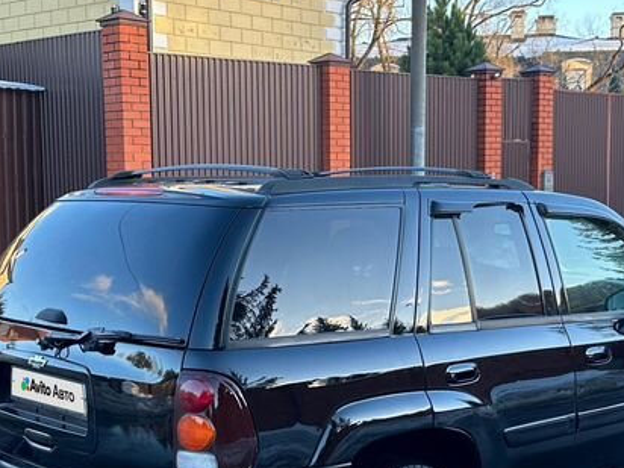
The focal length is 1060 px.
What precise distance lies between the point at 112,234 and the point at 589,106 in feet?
55.0

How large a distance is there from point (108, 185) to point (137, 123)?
8391mm

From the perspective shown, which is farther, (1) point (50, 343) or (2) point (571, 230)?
(2) point (571, 230)

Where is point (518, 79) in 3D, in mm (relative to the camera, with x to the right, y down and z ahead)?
(3536, -2637, 18139)

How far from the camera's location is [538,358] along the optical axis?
4328 millimetres

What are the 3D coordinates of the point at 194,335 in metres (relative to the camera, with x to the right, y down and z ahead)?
(-0.39, 0.34, 3.49)

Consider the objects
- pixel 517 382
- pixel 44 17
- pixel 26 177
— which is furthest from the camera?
pixel 44 17

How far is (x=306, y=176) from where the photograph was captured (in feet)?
13.8

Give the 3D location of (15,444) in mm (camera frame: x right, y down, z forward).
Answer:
(-1125, 800, 4002)

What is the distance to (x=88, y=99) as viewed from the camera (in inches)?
518

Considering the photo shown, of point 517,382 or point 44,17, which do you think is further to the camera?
point 44,17

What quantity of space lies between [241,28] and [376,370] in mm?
14585

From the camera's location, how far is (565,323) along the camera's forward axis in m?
4.55

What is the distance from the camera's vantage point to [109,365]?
143 inches

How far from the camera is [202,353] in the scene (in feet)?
11.3

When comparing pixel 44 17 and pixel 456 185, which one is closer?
pixel 456 185

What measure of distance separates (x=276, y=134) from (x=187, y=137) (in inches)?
60.7

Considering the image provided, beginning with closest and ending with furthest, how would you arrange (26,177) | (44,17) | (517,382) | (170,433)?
(170,433) → (517,382) → (26,177) → (44,17)

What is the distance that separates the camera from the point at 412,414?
3790 mm

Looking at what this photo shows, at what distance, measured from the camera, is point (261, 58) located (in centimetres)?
1795

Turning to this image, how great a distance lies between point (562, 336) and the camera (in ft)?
14.7

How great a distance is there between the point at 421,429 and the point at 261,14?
14968mm

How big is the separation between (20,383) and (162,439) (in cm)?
83
